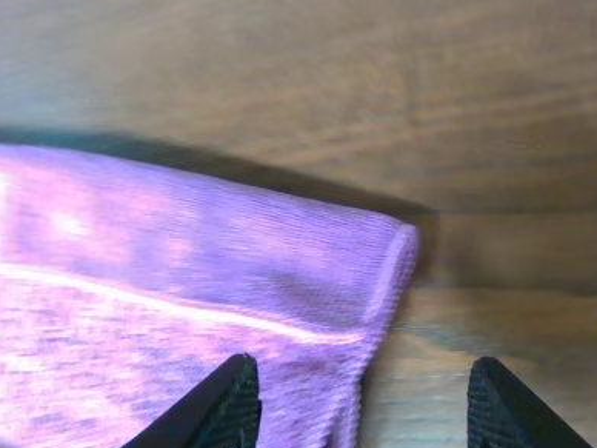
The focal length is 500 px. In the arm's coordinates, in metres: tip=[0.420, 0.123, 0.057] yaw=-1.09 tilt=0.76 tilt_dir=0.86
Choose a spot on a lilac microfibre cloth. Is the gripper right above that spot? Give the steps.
Lilac microfibre cloth: pixel (83, 271)
Going straight down, the gripper lands at: (432, 379)
Offset right in the image: about -0.128 m
Offset up in the image: about 0.036 m
Image right, in the arm's axes = (cos(yaw), sin(yaw)) = (cos(-1.09), sin(-1.09)) = (0.462, -0.887)
Image up, in the arm's axes = (-sin(yaw), cos(yaw)) = (0.887, 0.462)
Move = offset right * image right + offset up * image up = -0.128 * (0.462, -0.887) + 0.036 * (0.887, 0.462) = (-0.027, 0.130) m
New position = tip + move = (0.420, 0.123) + (-0.027, 0.130) = (0.393, 0.253) m
Distance to move = sqrt((-0.027)^2 + 0.130^2) = 0.133 m
Lined up (within 0.02 m)? 0.133 >= 0.02, so no
